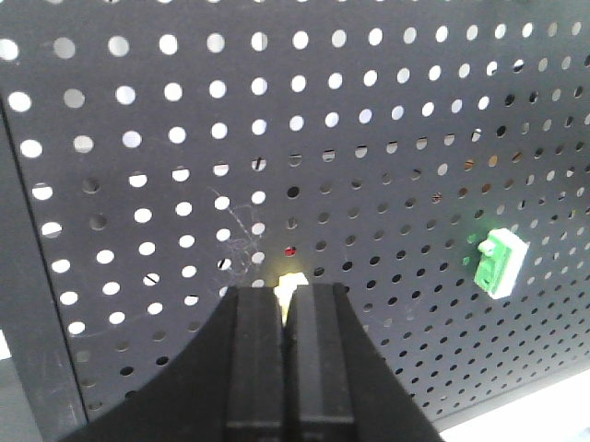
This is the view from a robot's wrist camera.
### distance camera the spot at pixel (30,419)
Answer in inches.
Looks like 7.9 in.

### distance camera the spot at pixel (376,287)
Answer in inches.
Looks like 9.5 in.

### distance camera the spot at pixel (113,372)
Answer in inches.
Looks like 8.0 in.

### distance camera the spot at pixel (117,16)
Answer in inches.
Looks like 5.6 in.

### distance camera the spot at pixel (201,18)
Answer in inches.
Looks like 6.0 in.

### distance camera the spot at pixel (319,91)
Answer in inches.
Looks like 7.0 in.

